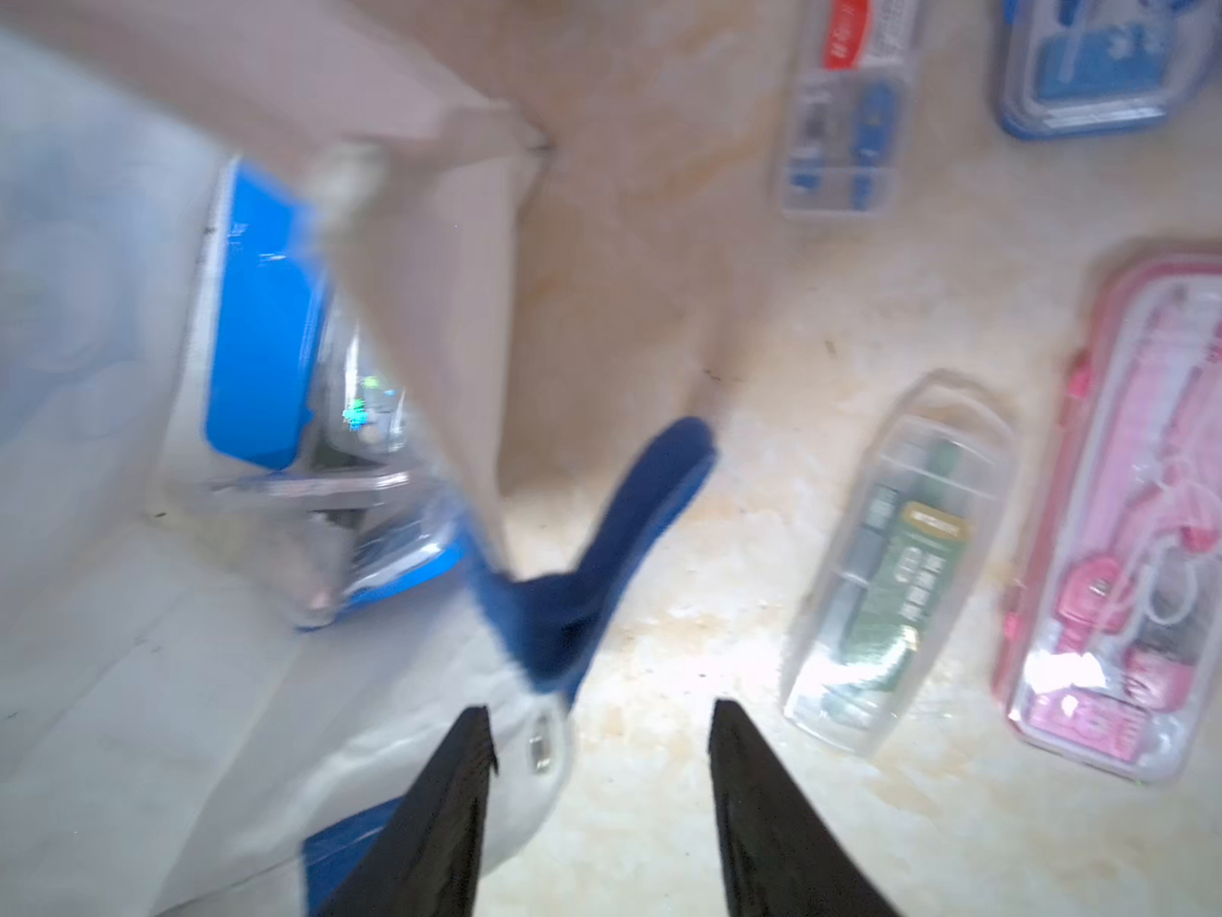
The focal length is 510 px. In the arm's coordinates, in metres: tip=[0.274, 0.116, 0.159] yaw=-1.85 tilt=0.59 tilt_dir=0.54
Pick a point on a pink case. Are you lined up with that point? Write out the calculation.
Pink case: pixel (1184, 422)
Spot straight below the gripper: (738, 550)
Error right in the picture ≈ 0.138 m
Error up in the picture ≈ 0.057 m
Picture right, in the arm's axes = (cos(yaw), sin(yaw)) = (cos(-1.85), sin(-1.85)) = (-0.276, -0.961)
Picture up, in the arm's axes = (-sin(yaw), cos(yaw)) = (0.961, -0.276)
Move = error right × picture right + error up × picture up = 0.138 × (-0.276, -0.961) + 0.057 × (0.961, -0.276) = (0.017, -0.148) m
Target = tip + move = (0.274, 0.116) + (0.017, -0.148) = (0.291, -0.032) m
Distance to move = √(0.017² + (-0.148)²) = 0.149 m
Lined up (within 0.02 m)? 0.149 ≥ 0.02, so no
